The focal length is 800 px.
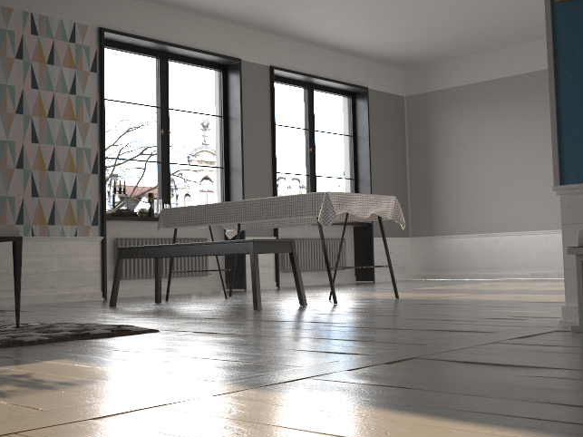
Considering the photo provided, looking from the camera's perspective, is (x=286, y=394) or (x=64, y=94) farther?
(x=64, y=94)

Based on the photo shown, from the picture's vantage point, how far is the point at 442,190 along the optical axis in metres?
11.0

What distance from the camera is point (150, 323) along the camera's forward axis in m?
4.32

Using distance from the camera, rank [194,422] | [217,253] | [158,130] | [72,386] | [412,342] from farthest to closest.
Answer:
1. [158,130]
2. [217,253]
3. [412,342]
4. [72,386]
5. [194,422]

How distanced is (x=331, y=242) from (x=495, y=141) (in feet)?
8.29

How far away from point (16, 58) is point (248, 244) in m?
3.33

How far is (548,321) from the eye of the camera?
3.56 m

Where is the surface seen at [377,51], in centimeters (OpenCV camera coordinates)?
(112, -217, 1034)

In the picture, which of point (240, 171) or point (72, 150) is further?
point (240, 171)

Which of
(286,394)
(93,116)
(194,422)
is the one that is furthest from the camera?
(93,116)

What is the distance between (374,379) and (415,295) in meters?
4.61

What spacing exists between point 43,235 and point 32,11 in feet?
6.66

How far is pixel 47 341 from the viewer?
11.0 ft

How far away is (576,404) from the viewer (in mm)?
1576

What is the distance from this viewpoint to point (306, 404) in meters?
1.70

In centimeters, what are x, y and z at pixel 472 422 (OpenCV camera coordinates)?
(33, 37, 146)

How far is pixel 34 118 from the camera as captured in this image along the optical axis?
7.32 m

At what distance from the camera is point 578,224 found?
3.38m

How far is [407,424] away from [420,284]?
26.0 feet

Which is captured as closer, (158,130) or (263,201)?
(263,201)

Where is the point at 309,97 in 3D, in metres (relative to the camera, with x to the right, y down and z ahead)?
(0.24, -1.55, 10.26)

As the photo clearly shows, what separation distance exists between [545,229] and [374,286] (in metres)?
2.56

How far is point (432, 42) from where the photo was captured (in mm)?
9950
